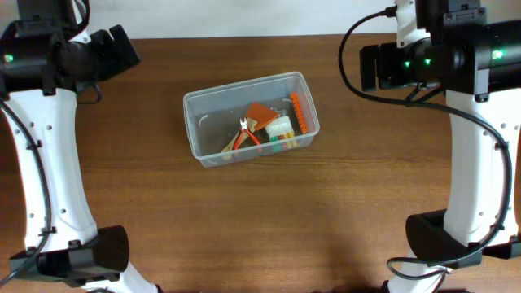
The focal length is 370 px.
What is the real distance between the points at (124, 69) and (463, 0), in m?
0.476
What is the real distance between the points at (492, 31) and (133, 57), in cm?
49.2
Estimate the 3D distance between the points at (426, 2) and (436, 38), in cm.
4.5
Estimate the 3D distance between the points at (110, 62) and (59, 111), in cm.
19.2
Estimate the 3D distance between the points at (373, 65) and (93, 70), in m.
0.412
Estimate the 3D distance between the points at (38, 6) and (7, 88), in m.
0.114
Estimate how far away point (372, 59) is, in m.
0.556
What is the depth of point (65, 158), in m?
0.419
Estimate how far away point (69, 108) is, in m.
0.432
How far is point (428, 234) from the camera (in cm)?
47.6
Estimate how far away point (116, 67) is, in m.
0.581
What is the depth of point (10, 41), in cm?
40.8
